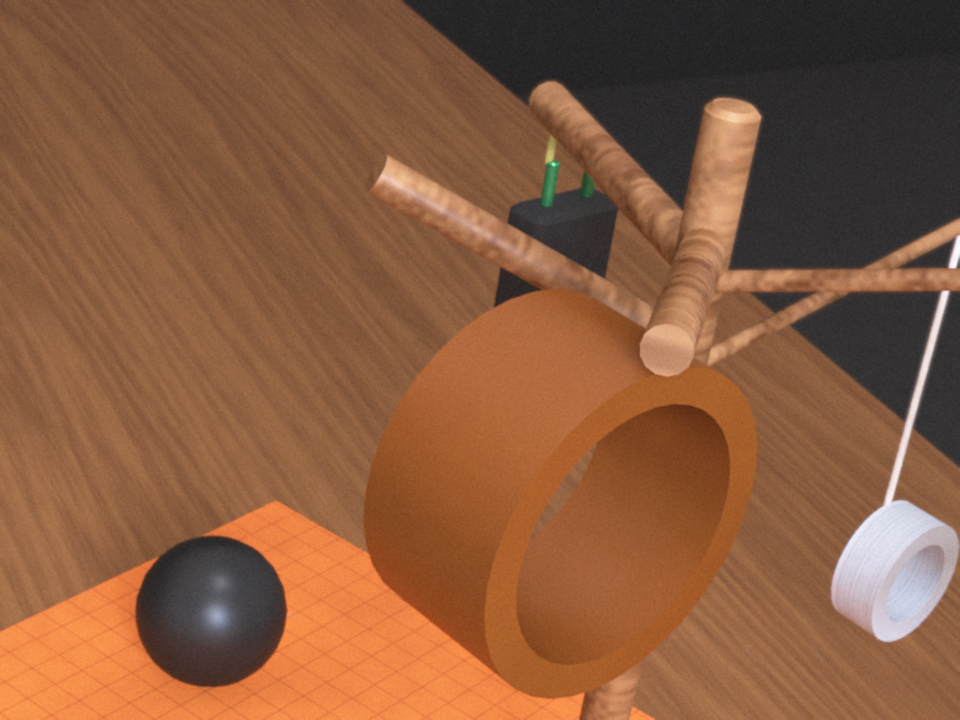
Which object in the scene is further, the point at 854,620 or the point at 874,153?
the point at 874,153

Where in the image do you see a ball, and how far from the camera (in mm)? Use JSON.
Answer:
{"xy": [211, 611], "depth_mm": 743}

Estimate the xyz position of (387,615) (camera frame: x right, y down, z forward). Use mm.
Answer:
(-38, 104, 835)

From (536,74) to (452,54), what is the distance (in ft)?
6.737

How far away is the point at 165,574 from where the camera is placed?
2.467 ft

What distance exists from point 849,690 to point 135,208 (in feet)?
1.708

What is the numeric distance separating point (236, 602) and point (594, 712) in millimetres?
155

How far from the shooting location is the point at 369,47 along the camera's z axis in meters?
1.461

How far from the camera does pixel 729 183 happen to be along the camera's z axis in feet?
1.883

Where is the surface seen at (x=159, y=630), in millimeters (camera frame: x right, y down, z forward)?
(-117, 99, 748)

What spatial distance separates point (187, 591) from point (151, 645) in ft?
0.088

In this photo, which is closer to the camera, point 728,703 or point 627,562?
point 627,562

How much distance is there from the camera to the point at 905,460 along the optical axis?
1.020 meters

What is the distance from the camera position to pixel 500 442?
0.497 meters

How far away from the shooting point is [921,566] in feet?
2.467

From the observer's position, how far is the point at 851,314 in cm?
289.1

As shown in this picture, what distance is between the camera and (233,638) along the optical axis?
74.6cm

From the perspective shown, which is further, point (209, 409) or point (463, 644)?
point (209, 409)
